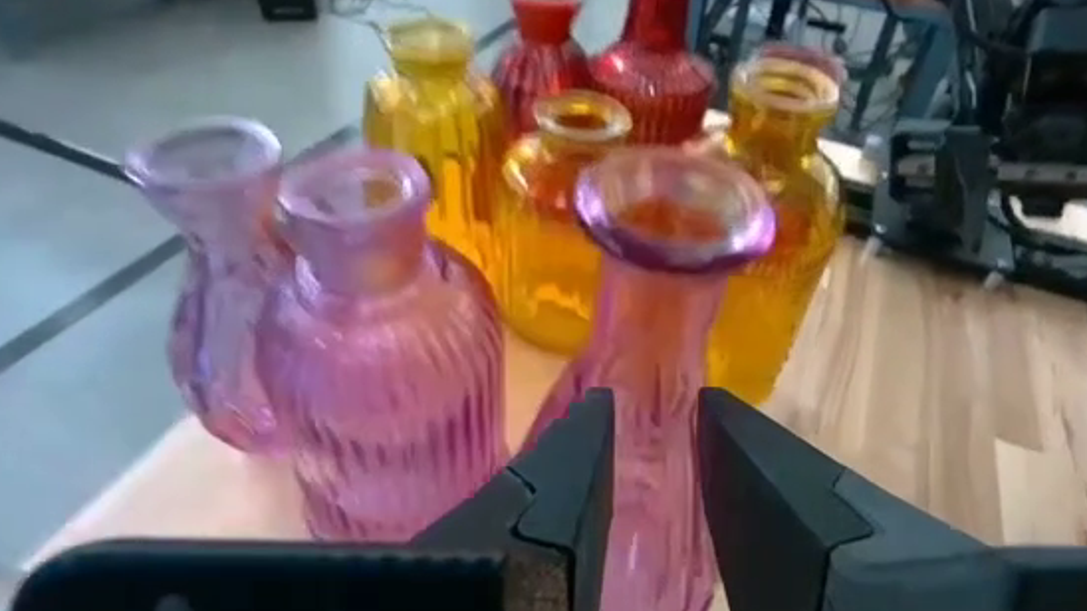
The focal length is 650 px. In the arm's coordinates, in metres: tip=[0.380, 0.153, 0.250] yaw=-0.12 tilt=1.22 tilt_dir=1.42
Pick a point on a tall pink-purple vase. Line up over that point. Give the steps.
Tall pink-purple vase: pixel (651, 362)
Where the gripper would land: below the image
Offset right in the image ≈ -0.002 m
Offset up in the image ≈ 0.013 m
Image right, in the arm's axes = (cos(yaw), sin(yaw)) = (cos(-0.12), sin(-0.12)) = (0.993, -0.120)
Image up, in the arm's axes = (-sin(yaw), cos(yaw)) = (0.120, 0.993)
Move = offset right * image right + offset up * image up = -0.002 * (0.993, -0.120) + 0.013 * (0.120, 0.993) = (0.000, 0.013) m
New position = tip + move = (0.380, 0.153) + (0.000, 0.013) = (0.380, 0.166) m
Distance to move = sqrt(0.000^2 + 0.013^2) = 0.013 m
Already lined up (within 0.02 m)? 0.013 < 0.02, so yes
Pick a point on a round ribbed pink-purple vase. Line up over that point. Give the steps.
Round ribbed pink-purple vase: pixel (379, 367)
Where the gripper would land: below the image
Offset right in the image ≈ -0.059 m
Offset up in the image ≈ 0.026 m
Image right, in the arm's axes = (cos(yaw), sin(yaw)) = (cos(-0.12), sin(-0.12)) = (0.993, -0.120)
Image up, in the arm's axes = (-sin(yaw), cos(yaw)) = (0.120, 0.993)
Move = offset right * image right + offset up * image up = -0.059 * (0.993, -0.120) + 0.026 * (0.120, 0.993) = (-0.055, 0.033) m
New position = tip + move = (0.380, 0.153) + (-0.055, 0.033) = (0.325, 0.186) m
Distance to move = sqrt((-0.055)^2 + 0.033^2) = 0.064 m
Already lined up (within 0.02 m)? 0.064 >= 0.02, so no
